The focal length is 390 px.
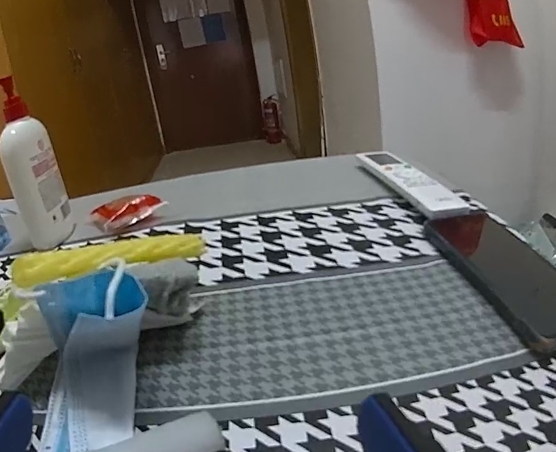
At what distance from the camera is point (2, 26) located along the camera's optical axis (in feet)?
3.441

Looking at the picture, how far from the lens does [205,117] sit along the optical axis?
3756mm

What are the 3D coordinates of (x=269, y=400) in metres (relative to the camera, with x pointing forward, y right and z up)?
(0.186, -0.002, -0.088)

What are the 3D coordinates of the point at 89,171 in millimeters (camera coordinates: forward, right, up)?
(1824, -948, 307)

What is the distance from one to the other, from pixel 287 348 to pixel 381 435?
0.422 feet

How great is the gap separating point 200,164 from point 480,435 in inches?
130.59

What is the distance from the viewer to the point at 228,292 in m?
0.276

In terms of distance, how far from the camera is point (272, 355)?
0.707ft

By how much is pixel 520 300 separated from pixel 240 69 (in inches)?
148.52

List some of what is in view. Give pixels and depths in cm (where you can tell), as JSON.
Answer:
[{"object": "phone", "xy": [511, 283], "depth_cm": 23.8}, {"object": "remote", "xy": [410, 185], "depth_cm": 38.8}, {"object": "yellow net", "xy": [109, 253]}, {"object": "blue mask", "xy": [93, 358], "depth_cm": 20.2}]

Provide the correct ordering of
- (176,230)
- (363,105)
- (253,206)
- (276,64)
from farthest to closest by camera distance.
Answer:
(276,64)
(363,105)
(253,206)
(176,230)

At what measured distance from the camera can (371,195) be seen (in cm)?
41.8

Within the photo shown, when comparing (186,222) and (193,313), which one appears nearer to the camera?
(193,313)

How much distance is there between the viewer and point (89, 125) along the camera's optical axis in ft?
6.209

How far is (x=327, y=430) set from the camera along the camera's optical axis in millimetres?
165

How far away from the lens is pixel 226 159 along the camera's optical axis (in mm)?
3391

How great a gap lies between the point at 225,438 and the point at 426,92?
1358 mm

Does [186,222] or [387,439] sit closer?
[387,439]
